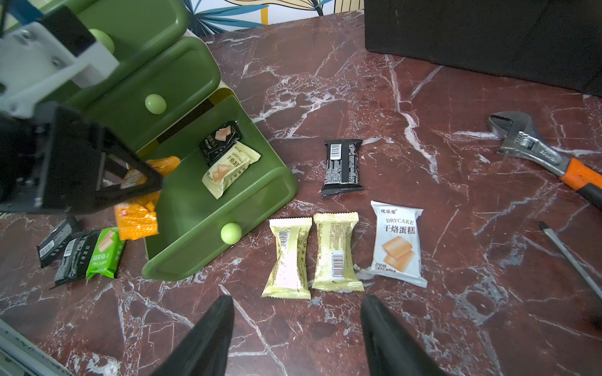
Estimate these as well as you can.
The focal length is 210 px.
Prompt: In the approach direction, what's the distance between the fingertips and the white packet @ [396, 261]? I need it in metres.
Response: about 0.099 m

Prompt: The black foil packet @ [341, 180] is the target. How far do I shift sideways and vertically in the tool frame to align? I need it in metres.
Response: right 0.057 m, down 0.029 m

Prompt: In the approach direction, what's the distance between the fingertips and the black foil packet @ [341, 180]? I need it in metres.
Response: about 0.185 m

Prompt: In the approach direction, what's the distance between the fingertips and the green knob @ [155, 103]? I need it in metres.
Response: about 0.231 m

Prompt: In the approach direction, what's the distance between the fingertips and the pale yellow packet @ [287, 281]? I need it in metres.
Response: about 0.099 m

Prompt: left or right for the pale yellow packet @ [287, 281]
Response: left

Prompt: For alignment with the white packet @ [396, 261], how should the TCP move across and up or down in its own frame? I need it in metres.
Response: right 0.101 m, down 0.073 m

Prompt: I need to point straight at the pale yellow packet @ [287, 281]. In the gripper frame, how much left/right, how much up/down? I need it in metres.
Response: left 0.011 m, down 0.100 m

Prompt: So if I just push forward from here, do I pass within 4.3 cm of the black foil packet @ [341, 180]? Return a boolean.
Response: false

